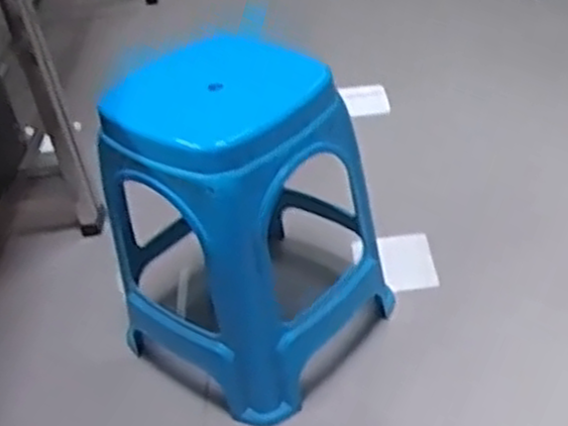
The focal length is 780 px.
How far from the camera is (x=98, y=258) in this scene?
4.915 ft

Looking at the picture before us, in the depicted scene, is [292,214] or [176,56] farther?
[292,214]

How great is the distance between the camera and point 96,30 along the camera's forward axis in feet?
7.813

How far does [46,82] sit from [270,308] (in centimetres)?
62.2

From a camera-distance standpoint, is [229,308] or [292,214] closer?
[229,308]

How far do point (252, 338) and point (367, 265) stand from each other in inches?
9.01

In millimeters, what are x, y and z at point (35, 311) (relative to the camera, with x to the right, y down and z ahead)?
(-434, 173, 1395)

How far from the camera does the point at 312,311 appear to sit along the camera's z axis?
1135 millimetres

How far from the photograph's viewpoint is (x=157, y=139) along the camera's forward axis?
1.064 m

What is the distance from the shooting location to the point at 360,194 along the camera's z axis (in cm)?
116.8

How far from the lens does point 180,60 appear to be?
1064mm

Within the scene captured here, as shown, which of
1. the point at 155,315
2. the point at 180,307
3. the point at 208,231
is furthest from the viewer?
the point at 180,307

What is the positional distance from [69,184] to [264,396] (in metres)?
0.644

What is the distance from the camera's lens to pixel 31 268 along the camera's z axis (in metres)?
1.508

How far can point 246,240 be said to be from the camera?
1.035 m

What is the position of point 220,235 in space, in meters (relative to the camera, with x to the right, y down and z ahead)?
(-0.082, 0.030, 1.021)

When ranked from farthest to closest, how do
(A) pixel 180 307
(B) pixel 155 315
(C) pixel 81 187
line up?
1. (C) pixel 81 187
2. (A) pixel 180 307
3. (B) pixel 155 315

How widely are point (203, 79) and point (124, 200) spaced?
250 millimetres

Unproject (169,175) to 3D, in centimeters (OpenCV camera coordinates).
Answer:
(-15.4, -5.1, 107.1)

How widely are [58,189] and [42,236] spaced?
0.103 metres

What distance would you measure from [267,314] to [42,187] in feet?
2.152

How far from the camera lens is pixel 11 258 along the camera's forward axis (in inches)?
60.37

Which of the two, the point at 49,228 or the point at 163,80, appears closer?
the point at 163,80
